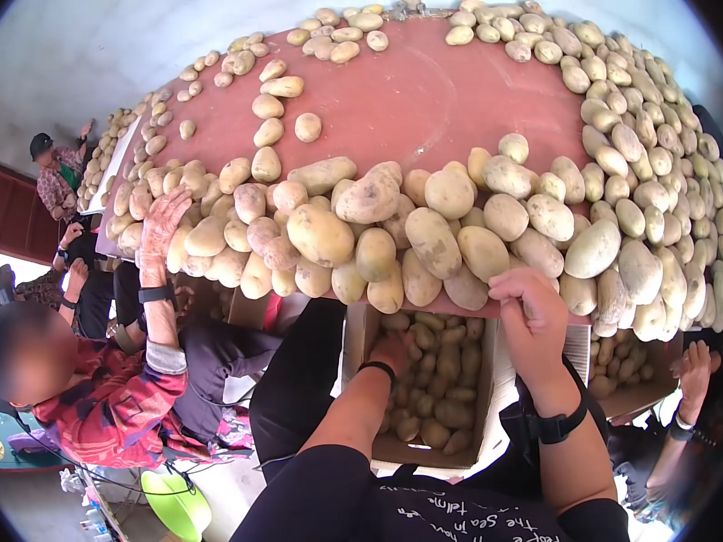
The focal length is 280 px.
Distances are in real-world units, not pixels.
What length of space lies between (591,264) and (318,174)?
1.367ft

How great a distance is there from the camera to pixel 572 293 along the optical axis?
0.965ft

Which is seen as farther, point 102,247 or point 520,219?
point 102,247

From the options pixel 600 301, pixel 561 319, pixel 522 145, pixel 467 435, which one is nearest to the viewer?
pixel 561 319

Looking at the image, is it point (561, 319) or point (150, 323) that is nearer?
point (561, 319)

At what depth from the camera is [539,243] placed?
289 mm

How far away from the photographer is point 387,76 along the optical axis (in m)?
0.47

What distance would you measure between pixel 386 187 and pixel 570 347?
53.5cm

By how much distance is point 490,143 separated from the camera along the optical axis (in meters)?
0.39

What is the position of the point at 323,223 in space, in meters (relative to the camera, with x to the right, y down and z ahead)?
(-0.047, -0.059, 0.342)

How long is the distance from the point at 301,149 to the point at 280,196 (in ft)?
0.54

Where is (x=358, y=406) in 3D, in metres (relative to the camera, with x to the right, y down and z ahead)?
(-0.003, 0.177, 0.334)

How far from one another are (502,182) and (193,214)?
0.55 meters

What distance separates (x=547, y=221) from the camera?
0.918ft

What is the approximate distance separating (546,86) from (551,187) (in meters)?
0.30

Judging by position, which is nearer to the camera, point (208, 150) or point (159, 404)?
point (159, 404)

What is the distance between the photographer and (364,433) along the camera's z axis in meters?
0.30

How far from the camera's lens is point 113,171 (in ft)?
2.46

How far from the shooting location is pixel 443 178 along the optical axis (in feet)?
1.04

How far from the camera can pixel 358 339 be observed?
0.58 m

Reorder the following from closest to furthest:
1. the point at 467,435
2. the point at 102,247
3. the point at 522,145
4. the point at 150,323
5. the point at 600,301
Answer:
the point at 600,301, the point at 522,145, the point at 150,323, the point at 467,435, the point at 102,247

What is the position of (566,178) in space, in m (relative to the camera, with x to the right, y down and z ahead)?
(0.302, -0.132, 0.308)

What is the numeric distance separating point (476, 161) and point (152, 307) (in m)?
0.57
